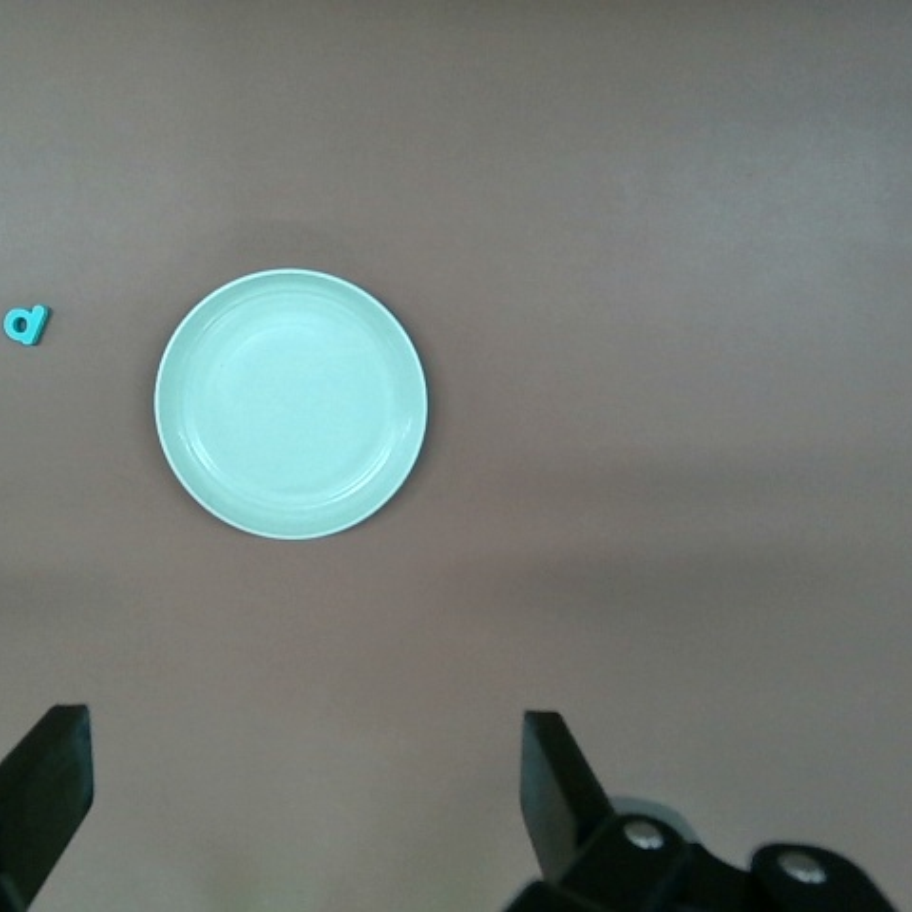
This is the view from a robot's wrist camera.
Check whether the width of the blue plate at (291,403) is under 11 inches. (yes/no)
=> yes
